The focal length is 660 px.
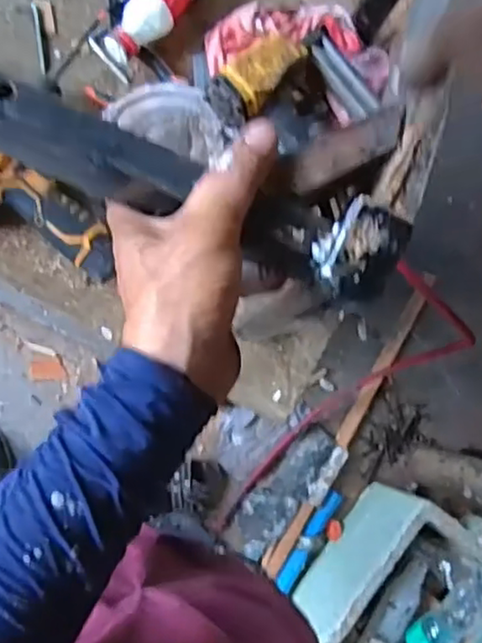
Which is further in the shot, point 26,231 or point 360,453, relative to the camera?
point 360,453

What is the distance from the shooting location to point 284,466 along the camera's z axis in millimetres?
1240

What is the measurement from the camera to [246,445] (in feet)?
4.089

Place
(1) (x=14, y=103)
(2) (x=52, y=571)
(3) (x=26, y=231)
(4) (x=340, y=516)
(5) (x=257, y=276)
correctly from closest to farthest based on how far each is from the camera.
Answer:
(2) (x=52, y=571), (1) (x=14, y=103), (5) (x=257, y=276), (3) (x=26, y=231), (4) (x=340, y=516)

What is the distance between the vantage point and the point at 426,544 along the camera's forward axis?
1.063 m

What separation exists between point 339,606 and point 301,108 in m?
0.702

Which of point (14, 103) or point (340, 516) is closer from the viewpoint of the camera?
point (14, 103)

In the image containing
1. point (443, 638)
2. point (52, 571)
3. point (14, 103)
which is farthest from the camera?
point (443, 638)

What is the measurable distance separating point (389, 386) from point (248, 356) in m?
0.625

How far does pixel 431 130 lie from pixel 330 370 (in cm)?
93.9

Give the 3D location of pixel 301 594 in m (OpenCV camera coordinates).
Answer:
(0.112, 0.503, 1.210)

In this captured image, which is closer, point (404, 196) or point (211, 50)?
point (404, 196)

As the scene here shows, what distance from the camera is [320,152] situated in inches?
13.47

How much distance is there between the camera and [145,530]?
21.25 inches

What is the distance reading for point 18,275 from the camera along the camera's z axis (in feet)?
2.391

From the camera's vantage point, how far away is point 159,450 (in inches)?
12.08

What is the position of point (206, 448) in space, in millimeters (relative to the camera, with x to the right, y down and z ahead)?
(-64, 239, 1237)

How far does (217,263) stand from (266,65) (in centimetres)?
47.2

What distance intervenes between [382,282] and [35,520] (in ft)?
3.521

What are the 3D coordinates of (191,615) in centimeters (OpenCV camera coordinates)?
(-3.1, 18.3, 40.8)

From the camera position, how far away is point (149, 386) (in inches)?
11.55

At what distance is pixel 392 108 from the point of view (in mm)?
353

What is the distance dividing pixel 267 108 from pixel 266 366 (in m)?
0.285
